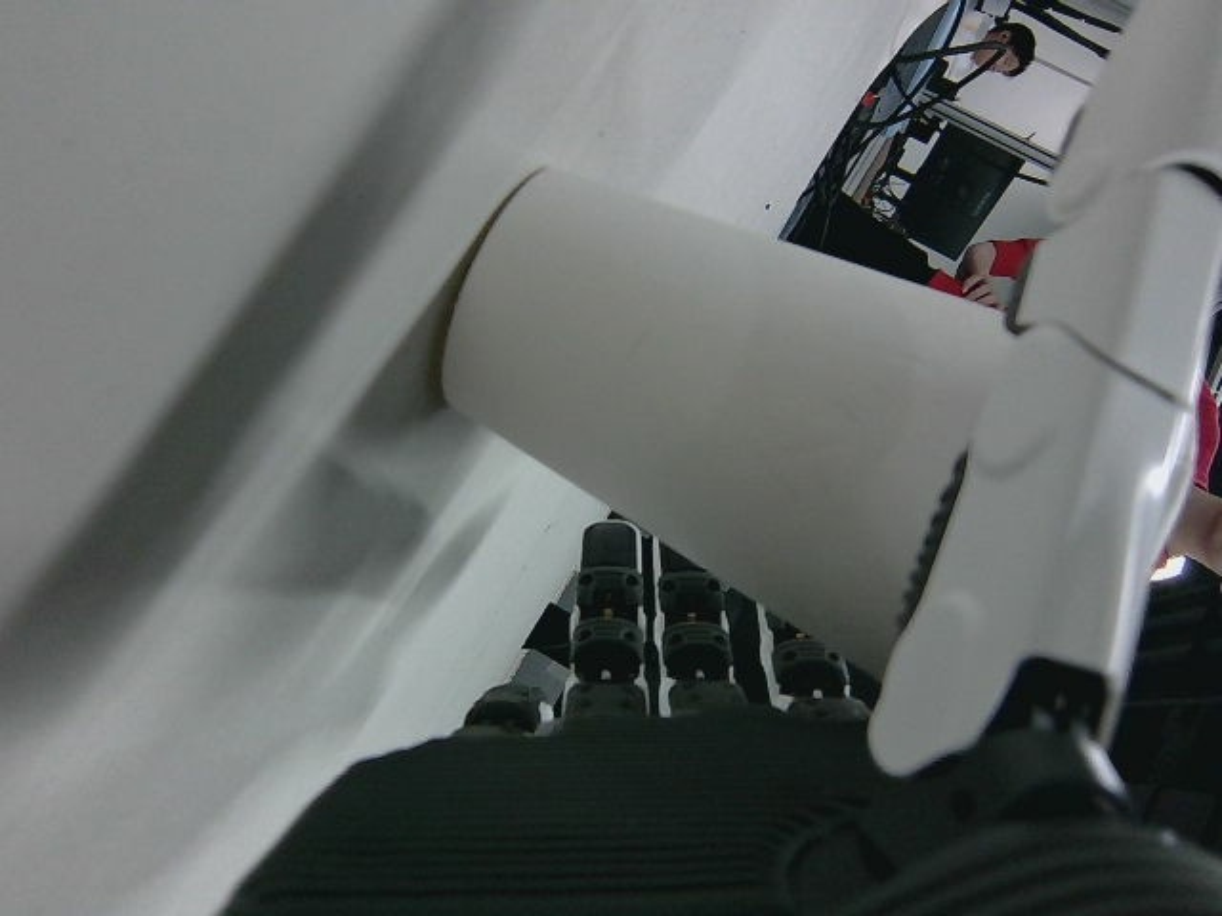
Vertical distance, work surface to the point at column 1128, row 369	8.0 cm
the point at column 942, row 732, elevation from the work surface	8.3 cm
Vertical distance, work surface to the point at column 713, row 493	5.6 cm
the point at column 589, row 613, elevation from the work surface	4.6 cm
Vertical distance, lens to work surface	5.8 cm
